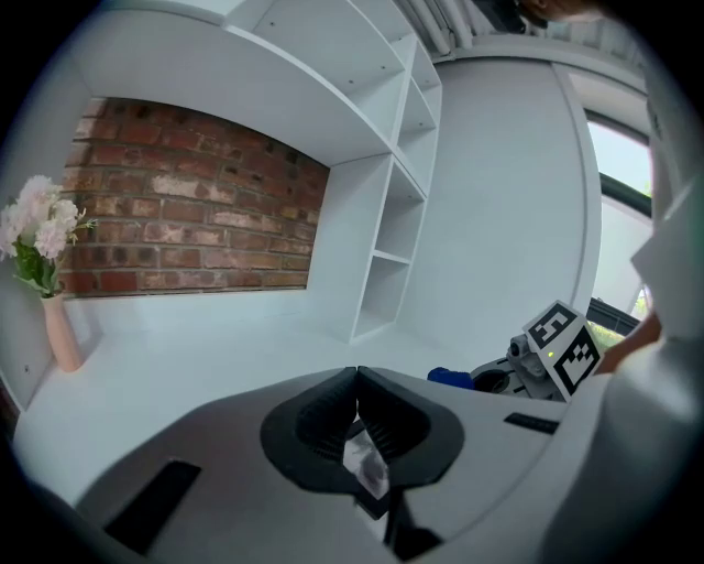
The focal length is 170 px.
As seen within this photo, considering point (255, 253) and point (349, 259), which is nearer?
point (349, 259)

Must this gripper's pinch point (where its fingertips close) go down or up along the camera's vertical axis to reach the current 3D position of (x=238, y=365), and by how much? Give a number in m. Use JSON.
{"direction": "down", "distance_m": 0.102}

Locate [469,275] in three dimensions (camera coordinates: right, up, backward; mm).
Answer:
(458, 30, -587)

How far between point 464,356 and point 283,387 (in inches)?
24.72

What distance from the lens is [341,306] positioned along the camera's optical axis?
45.1 centimetres

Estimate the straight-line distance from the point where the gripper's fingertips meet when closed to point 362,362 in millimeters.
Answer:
292

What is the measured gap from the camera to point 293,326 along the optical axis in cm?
45.8

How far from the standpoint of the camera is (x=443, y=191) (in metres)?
0.581

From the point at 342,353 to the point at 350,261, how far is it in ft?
0.762

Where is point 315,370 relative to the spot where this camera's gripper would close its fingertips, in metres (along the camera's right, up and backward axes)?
(-0.087, -0.123, -0.199)

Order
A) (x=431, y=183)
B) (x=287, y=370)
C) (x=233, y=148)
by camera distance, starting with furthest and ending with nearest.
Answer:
(x=431, y=183)
(x=233, y=148)
(x=287, y=370)

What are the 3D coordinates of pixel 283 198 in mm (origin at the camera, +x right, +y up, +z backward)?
(-229, 274, -481)

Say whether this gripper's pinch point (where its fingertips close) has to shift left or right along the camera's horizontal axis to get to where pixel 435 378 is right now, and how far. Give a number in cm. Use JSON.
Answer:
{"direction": "right", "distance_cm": 10.0}

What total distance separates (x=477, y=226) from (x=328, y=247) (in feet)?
1.927

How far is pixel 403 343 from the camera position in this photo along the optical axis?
0.509 meters

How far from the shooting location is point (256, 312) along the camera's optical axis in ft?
1.445

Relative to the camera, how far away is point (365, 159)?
1.280 feet

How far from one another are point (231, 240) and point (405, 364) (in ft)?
1.923

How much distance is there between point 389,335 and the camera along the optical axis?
0.548 metres

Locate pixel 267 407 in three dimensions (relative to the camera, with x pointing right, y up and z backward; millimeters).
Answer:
(-38, -54, -58)

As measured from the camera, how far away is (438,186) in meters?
0.583

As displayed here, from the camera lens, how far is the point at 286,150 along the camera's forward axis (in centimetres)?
42.6

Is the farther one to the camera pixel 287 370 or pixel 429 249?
pixel 429 249

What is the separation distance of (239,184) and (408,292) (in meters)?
0.692

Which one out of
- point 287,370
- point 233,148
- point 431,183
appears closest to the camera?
point 287,370

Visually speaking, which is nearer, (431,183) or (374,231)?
(374,231)

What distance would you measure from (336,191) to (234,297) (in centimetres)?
41.6
